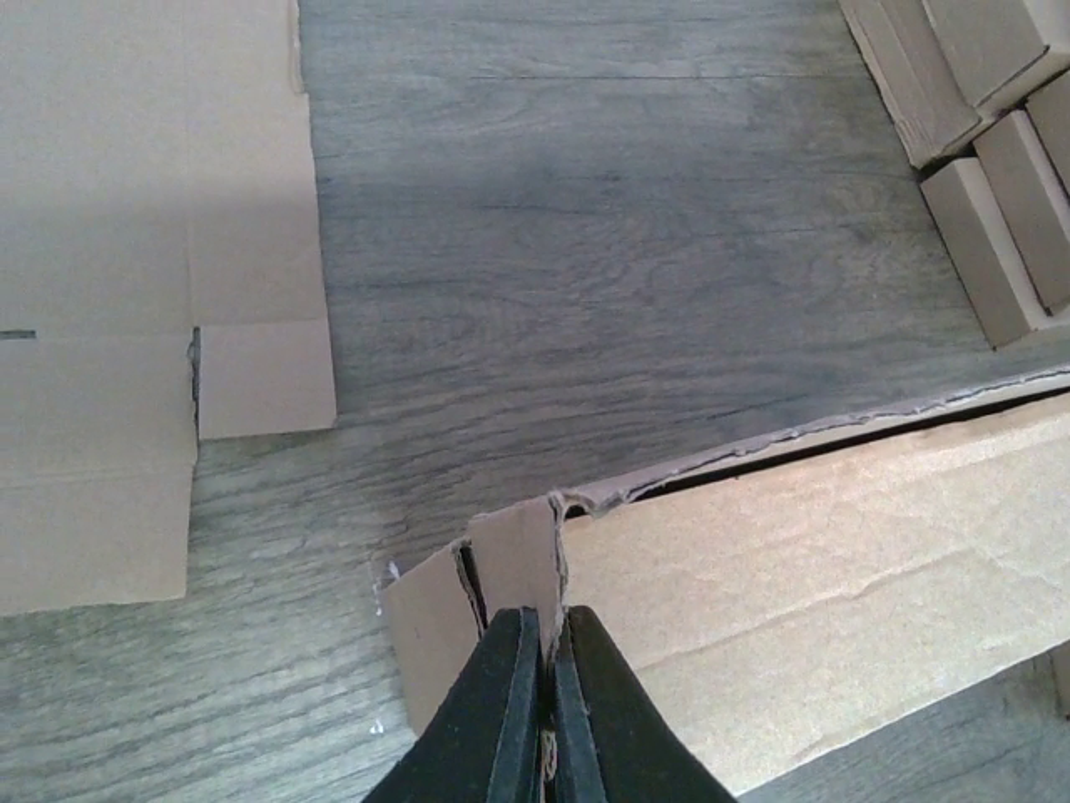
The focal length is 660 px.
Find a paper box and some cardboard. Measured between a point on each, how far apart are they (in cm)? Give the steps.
Paper box: pixel (157, 201), depth ≈ 30.7 cm
Cardboard: pixel (960, 199), depth ≈ 45.7 cm
Difference across the image ≈ 48.0 cm
Depth difference = 45.7 - 30.7 = 15.0 cm
Distance = √(difference across the image² + depth difference²) = √(48.0² + 15.0²) = 50.3 cm
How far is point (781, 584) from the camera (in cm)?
14.1
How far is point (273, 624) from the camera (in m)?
0.27
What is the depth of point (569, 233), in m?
0.38
